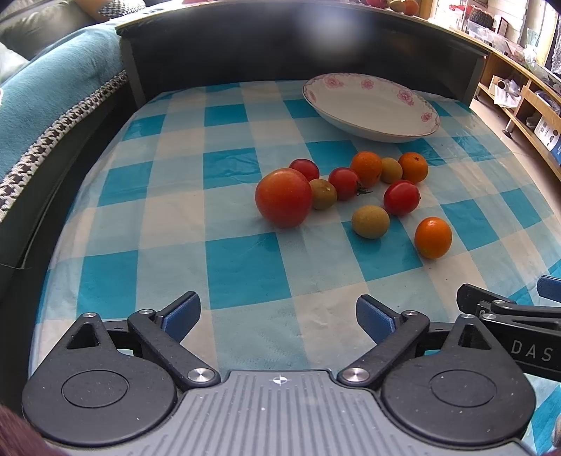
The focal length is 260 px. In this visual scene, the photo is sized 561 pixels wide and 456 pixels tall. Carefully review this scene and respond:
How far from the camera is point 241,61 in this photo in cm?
33.6

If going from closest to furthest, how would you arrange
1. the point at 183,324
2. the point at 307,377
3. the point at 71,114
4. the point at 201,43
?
1. the point at 307,377
2. the point at 183,324
3. the point at 71,114
4. the point at 201,43

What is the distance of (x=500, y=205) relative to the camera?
0.222 meters

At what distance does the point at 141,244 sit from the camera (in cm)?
19.1

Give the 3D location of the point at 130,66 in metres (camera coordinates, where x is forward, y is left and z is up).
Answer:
(0.307, 0.242, 0.279)

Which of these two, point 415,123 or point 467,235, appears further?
point 415,123

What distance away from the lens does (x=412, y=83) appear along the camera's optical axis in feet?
1.189

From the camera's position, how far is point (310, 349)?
0.501 feet

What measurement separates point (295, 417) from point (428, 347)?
62 millimetres

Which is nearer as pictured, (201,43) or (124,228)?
(124,228)

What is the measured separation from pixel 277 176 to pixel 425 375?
0.516 ft

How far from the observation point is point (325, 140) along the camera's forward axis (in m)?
0.278

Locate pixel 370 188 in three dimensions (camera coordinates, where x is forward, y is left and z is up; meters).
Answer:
(0.235, -0.086, 0.047)

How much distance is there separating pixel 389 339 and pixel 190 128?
308 mm

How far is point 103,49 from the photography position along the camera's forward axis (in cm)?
27.7

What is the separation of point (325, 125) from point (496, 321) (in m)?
0.286

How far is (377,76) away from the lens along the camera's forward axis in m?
0.359

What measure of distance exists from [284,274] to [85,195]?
0.226m

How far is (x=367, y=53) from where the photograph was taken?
12.78 inches

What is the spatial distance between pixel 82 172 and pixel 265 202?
0.309 m

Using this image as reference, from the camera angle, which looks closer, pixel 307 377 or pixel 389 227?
pixel 307 377

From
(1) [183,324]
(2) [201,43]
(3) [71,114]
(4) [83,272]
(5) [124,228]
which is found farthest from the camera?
(2) [201,43]

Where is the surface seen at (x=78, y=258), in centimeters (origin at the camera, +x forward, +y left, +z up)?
(17.6, 17.3, -1.8)
